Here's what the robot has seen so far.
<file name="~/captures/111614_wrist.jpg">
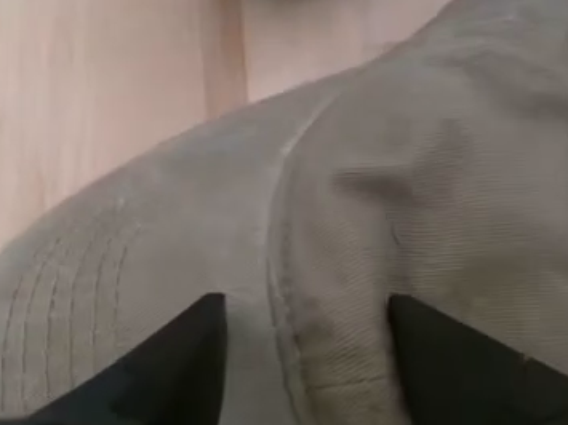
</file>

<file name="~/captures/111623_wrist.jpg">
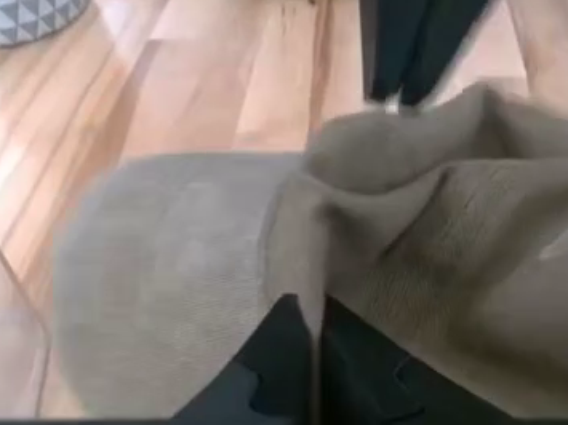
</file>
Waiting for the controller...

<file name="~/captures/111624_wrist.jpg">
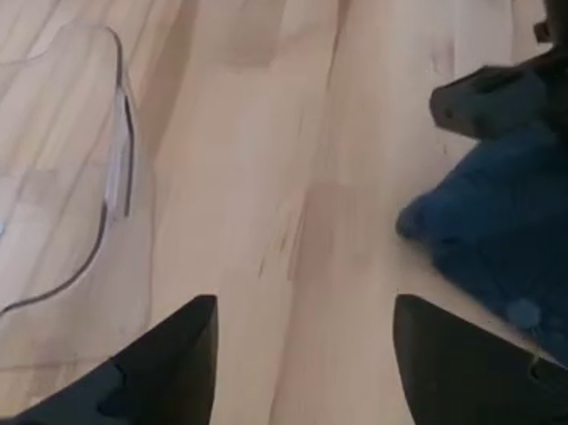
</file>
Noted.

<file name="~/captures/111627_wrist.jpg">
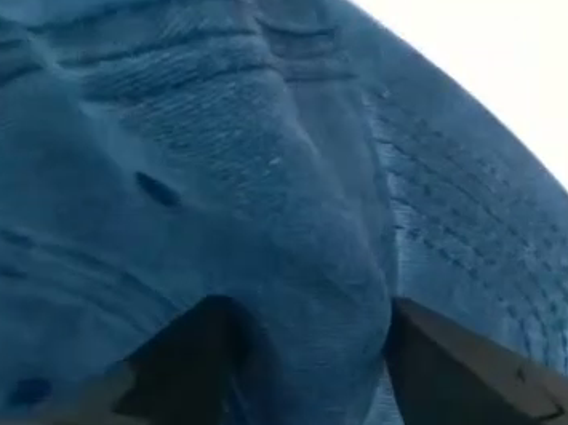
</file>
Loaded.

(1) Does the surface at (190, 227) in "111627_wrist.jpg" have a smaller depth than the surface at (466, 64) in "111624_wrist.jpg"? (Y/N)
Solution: Y.
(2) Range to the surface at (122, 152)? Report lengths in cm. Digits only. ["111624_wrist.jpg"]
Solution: 37.4
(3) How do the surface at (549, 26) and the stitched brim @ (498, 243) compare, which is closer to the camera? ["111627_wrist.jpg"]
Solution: stitched brim @ (498, 243)
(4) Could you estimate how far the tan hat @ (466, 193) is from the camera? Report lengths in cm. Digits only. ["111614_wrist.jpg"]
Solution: 12.0
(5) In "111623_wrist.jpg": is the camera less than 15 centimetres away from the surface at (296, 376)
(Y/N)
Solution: Y.
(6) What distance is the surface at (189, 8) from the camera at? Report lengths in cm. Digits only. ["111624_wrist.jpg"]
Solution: 45.8
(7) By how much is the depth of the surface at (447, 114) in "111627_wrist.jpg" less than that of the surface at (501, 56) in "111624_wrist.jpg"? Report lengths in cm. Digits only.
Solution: 29.3
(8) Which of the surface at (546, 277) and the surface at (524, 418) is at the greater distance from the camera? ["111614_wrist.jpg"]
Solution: surface at (546, 277)
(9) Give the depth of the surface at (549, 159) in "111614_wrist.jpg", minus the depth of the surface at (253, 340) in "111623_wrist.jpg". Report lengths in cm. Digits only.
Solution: 4.8
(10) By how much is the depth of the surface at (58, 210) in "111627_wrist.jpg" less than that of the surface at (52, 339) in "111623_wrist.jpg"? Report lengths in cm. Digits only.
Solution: 13.8
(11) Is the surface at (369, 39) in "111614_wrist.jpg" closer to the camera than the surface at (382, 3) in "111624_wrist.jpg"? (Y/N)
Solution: Y.
